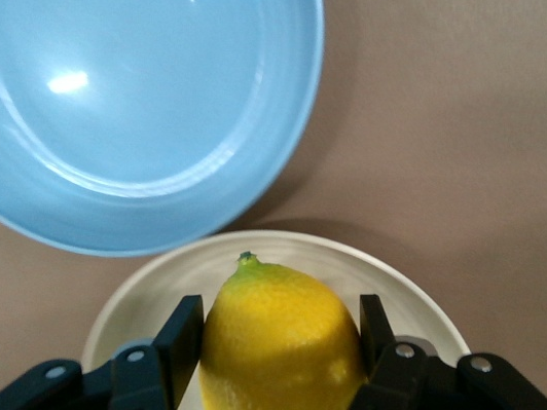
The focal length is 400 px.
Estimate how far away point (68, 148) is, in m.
0.194
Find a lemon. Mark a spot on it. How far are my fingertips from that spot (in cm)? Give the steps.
Where the fingertips would meet: pixel (281, 309), depth: about 16.4 cm
Lemon: pixel (281, 340), depth: about 13.1 cm
Ahead = object depth - fingertip depth = 13.1 - 16.4 = -3.3 cm
Right of the fingertips: about 0.2 cm
Down from the fingertips: about -0.2 cm
Straight-line distance = sqrt(ahead^2 + right^2 + down^2) = sqrt((-3.3)^2 + 0.2^2 + (-0.2)^2) = 3.3 cm
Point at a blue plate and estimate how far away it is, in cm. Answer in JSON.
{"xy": [148, 47], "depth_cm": 18.3}
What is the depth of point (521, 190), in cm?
17.5
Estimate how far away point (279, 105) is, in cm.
16.8
